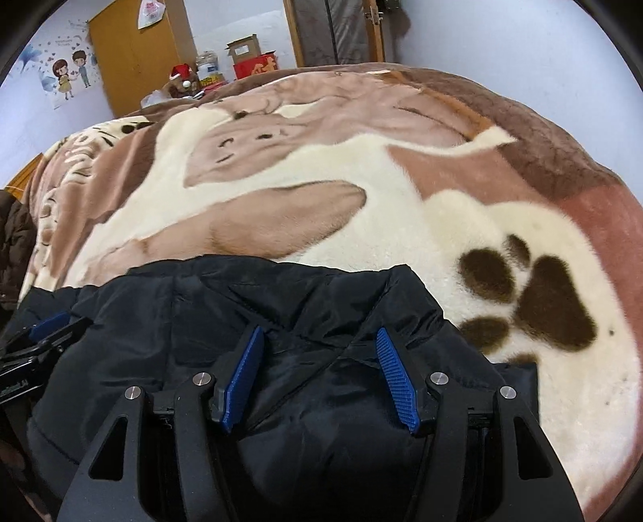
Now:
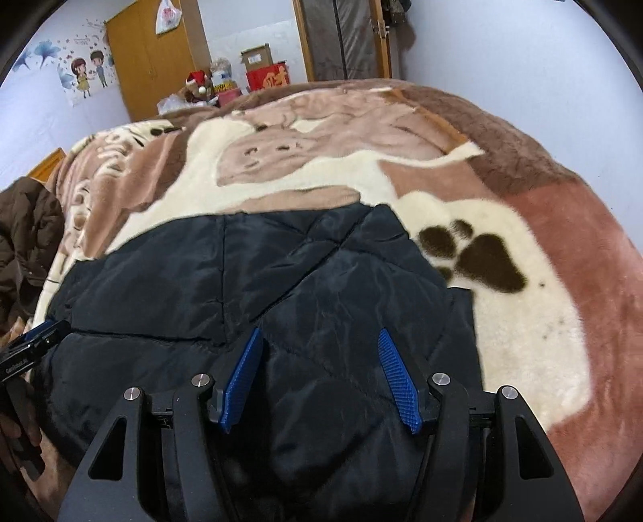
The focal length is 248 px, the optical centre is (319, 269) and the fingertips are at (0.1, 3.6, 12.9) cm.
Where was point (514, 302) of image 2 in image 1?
[580, 362]
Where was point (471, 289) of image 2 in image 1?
[532, 354]
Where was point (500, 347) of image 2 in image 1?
[560, 429]
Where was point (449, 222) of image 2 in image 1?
[502, 242]
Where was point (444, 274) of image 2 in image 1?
[497, 328]
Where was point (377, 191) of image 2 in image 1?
[390, 188]
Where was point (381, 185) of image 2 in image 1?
[395, 179]
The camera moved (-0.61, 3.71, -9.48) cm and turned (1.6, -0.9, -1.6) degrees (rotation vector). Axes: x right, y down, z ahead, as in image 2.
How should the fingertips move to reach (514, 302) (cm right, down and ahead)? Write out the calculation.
Match in image 1: (580, 362)
Lens distortion: too large to triangulate
Depth ~ 16.9 cm
Right of the camera ~ 17.4 cm
Down from the camera ~ 2.9 cm
Offset = (right, down, depth) - fingertips = (17.4, 2.9, 16.9) - (0.1, 3.6, 12.9) = (17.3, -0.7, 4.0) cm
Between the fingers? no
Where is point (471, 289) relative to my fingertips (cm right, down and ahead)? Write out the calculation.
Match in image 1: (532, 354)
Lens distortion: too large to triangulate
Depth ~ 19.0 cm
Right of the camera ~ 13.5 cm
Down from the camera ~ 1.8 cm
Offset = (right, down, depth) - fingertips = (13.5, 1.8, 19.0) - (0.1, 3.6, 12.9) = (13.4, -1.8, 6.1) cm
Between the fingers? no
